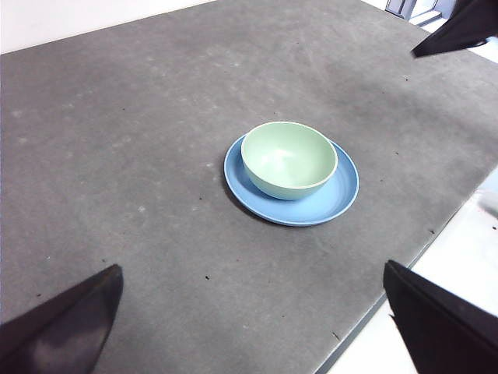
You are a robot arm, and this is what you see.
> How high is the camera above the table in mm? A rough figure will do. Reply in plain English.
It's 389 millimeters up.
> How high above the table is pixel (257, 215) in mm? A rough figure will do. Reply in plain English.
It's 17 millimeters up.
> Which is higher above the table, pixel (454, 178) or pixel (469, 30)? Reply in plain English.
It's pixel (469, 30).
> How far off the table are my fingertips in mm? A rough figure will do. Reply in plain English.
The drop is 278 millimeters.
